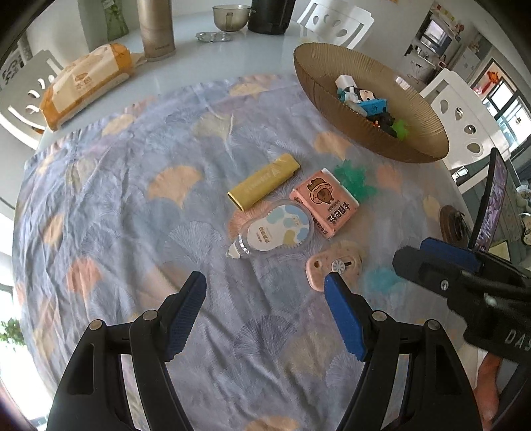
Prompt: I'm curious, is the orange-edged box at pixel column 331, row 204 narrower than 2 cm?
A) Yes B) No
Response: B

Prompt: Would a finger opening of 4 cm be too small for the yellow lighter?
A) No B) Yes
Response: A

